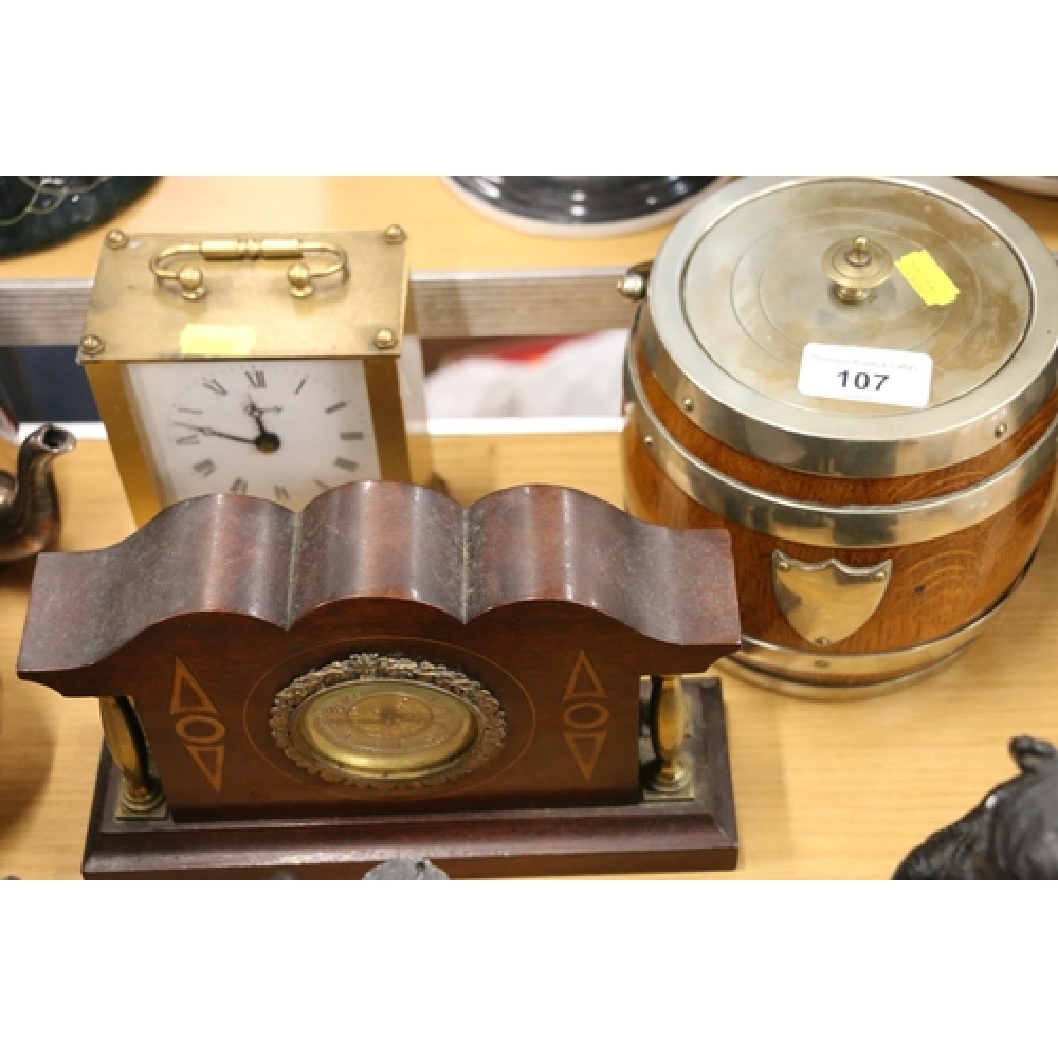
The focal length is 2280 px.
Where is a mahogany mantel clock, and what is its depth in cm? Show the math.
Location: (400, 686)
Edges: (20, 673), (718, 692)
Span in the image = √((718 - 20)² + (692 - 673)²) = 698 px
Real span ≈ 21.6 cm
Depth = focal length · real span / span in the image = 2280 · 21.6 / 698 = 70.6 cm
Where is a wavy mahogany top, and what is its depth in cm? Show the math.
Location: (381, 566)
Edges: (32, 585), (731, 559)
Span in the image = √((731 - 32)² + (585 - 559)²) = 699 px
Real span ≈ 21.0 cm
Depth = focal length · real span / span in the image = 2280 · 21.0 / 699 = 68.5 cm
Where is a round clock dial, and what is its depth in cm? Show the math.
Location: (257, 426)
Edges: (140, 422), (373, 432)
Span in the image = √((373 - 140)² + (432 - 422)²) = 233 px
Real span ≈ 8.1 cm
Depth = focal length · real span / span in the image = 2280 · 8.1 / 233 = 79.3 cm
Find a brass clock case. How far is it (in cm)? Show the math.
Location: (257, 367)
Edges: (79, 354), (417, 371)
Span in the image = √((417 - 79)² + (371 - 354)²) = 338 px
Real span ≈ 11.6 cm
Depth = focal length · real span / span in the image = 2280 · 11.6 / 338 = 78.2 cm
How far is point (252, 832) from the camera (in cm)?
75.7
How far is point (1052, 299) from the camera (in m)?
0.73
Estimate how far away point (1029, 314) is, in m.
0.73
